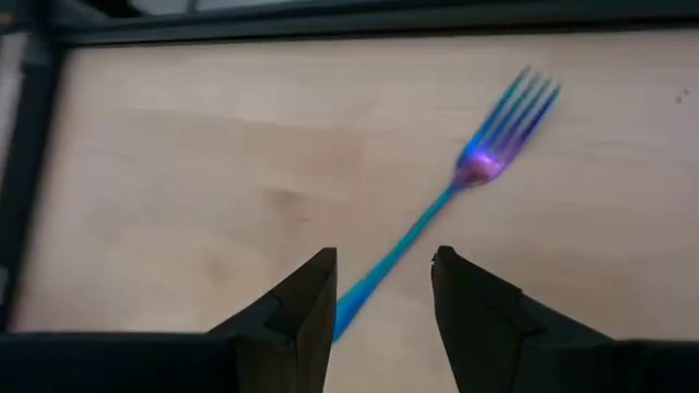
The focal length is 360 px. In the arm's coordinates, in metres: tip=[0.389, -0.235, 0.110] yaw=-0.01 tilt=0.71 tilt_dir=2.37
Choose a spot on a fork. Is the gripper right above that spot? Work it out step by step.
Fork: at (478, 166)
Spot straight below the gripper: (469, 250)
Gap right in the picture ~ 0.008 m
Gap up in the picture ~ 0.047 m
Picture right, in the arm's axes = (cos(yaw), sin(yaw)) = (cos(-0.01), sin(-0.01)) = (1.000, -0.010)
Picture up, in the arm's axes = (-sin(yaw), cos(yaw)) = (0.010, 1.000)
Move = gap right * picture right + gap up * picture up = 0.008 * (1.000, -0.010) + 0.047 * (0.010, 1.000) = (0.008, 0.047) m
Target = tip + move = (0.389, -0.235) + (0.008, 0.047) = (0.397, -0.188) m
Distance to move = sqrt(0.008**2 + 0.047**2) = 0.048 m
Lined up (within 0.02 m)? 0.048 >= 0.02, so no
